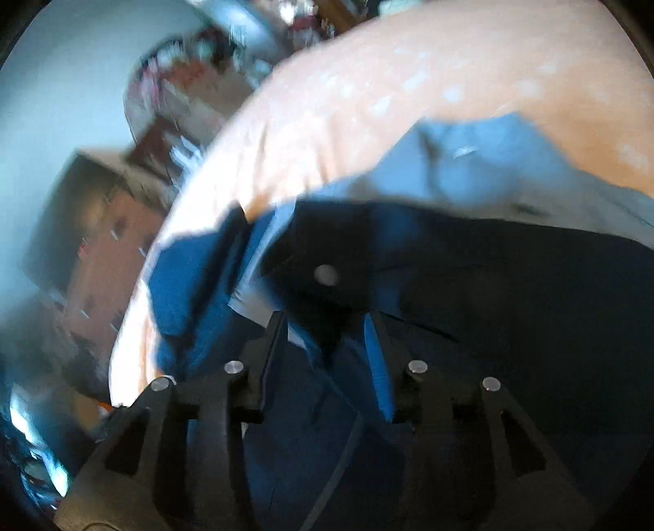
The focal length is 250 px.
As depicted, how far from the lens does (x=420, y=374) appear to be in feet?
0.24

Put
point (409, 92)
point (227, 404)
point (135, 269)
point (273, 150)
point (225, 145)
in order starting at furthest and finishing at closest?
point (135, 269), point (225, 145), point (273, 150), point (409, 92), point (227, 404)

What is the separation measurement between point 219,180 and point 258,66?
5.164ft

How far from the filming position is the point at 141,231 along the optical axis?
1.04 metres

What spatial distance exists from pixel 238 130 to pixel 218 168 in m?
0.20

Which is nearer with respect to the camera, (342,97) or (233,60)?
(342,97)

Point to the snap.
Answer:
[325, 275]

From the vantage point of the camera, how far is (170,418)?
5.5 centimetres

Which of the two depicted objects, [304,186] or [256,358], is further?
[304,186]

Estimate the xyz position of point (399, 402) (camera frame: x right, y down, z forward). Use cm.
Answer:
(2.3, 4.1, 6.6)

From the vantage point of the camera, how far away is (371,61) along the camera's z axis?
0.41 m

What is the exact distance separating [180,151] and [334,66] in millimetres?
1252

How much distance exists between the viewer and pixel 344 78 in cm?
43.4

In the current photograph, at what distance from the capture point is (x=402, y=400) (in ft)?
0.22

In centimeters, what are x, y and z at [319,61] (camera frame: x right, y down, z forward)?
(-1.0, -67.1, 62.7)

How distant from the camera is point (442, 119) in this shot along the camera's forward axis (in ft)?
0.76

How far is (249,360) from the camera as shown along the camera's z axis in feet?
0.28

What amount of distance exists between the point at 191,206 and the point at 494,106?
707mm
